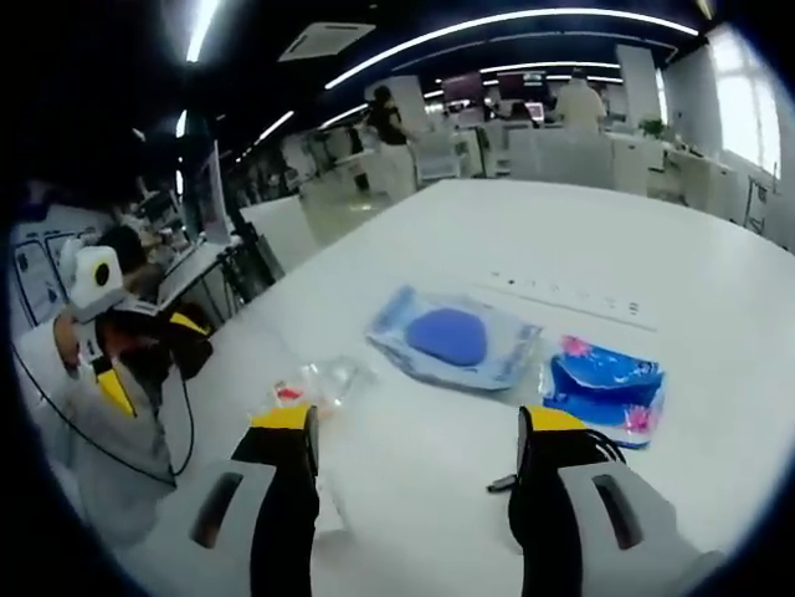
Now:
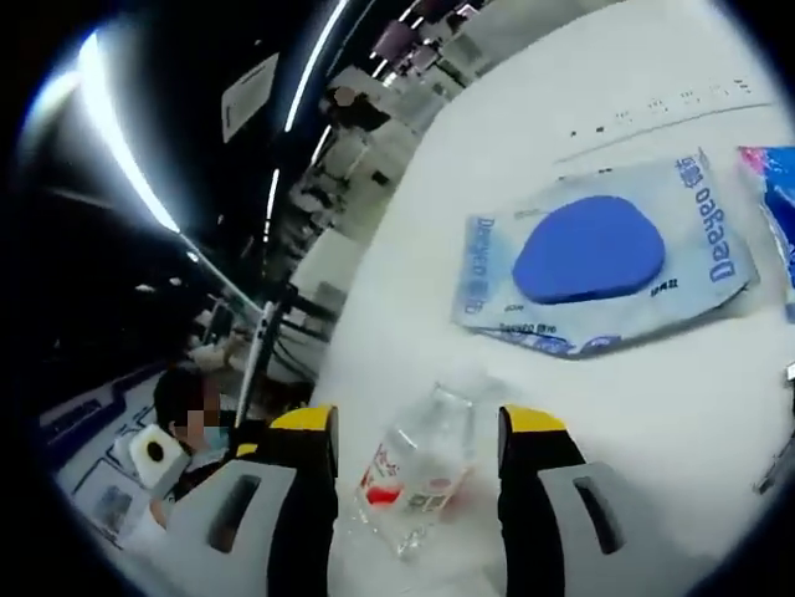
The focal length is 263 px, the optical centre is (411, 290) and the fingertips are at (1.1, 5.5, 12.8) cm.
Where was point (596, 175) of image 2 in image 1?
[481, 306]
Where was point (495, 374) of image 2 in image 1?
[372, 369]
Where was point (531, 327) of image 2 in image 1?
[400, 354]
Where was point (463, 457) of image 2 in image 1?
[339, 399]
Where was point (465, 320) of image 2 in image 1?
[371, 334]
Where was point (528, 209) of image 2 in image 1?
[435, 300]
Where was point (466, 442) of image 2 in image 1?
[343, 394]
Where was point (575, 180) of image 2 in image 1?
[468, 301]
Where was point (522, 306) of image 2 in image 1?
[402, 343]
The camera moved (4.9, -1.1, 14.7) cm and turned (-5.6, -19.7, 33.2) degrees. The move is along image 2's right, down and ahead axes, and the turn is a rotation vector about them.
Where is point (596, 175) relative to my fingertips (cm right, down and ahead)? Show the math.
Match in image 1: (481, 306)
Lens distortion: too large to triangulate
Depth by eye ~ 14.3 cm
Right of the camera ~ 13.5 cm
Down from the camera ~ -8.4 cm
Offset = (right, down, depth) - fingertips = (13.5, -8.4, 14.3) - (1.1, 5.5, 12.8) = (12.4, -13.9, 1.5) cm
Between the fingers? no
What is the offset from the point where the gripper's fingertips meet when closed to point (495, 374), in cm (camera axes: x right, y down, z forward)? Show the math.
Match in image 1: (372, 369)
Lens distortion: small
With the camera's turn undone = (372, 369) rotated by (5.6, 19.7, -33.2) degrees = (502, 328)
Shift in y = 328 - 374 = -46 px
Pixels from centre = 328 - 290 = 38 px
Depth = (focal length * move down - pixels from centre * move ahead) / shift = (263 * (-1.1) - 38 * 14.7) / (-46) = (-289.3 - 558.6) / (-46) = -847.9 / (-46) = 18.4 cm
Right of the camera ~ 6.3 cm
Down from the camera ~ 6.3 cm
Offset = (right, down, depth) - fingertips = (6.3, 6.3, 18.4) - (1.1, 5.5, 12.8) = (5.2, 0.8, 5.6) cm
Between the fingers? no
